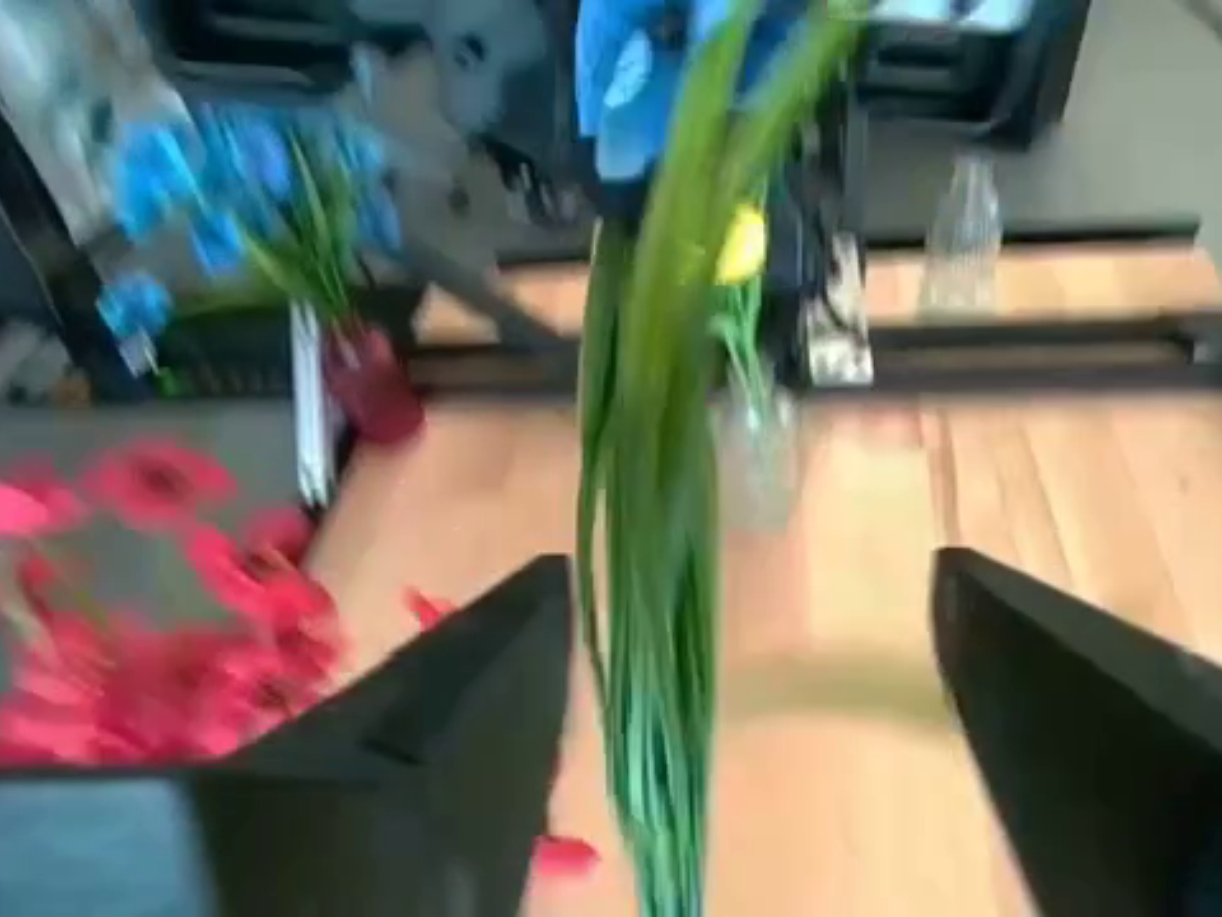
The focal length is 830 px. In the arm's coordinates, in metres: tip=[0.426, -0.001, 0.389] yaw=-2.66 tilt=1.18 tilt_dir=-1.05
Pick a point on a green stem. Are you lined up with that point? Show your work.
Green stem: pixel (678, 510)
Going straight down, the gripper lands: below the image
Error right in the image ~ -0.009 m
Error up in the image ~ 0.023 m
Image right, in the arm's axes = (cos(yaw), sin(yaw)) = (cos(-2.66), sin(-2.66)) = (-0.886, -0.463)
Image up, in the arm's axes = (-sin(yaw), cos(yaw)) = (0.463, -0.886)
Move = error right * image right + error up * image up = -0.009 * (-0.886, -0.463) + 0.023 * (0.463, -0.886) = (0.019, -0.016) m
Target = tip + move = (0.426, -0.001) + (0.019, -0.016) = (0.445, -0.017) m
Distance to move = sqrt(0.019**2 + (-0.016)**2) = 0.025 m
Lined up (within 0.02 m)? 0.025 >= 0.02, so no
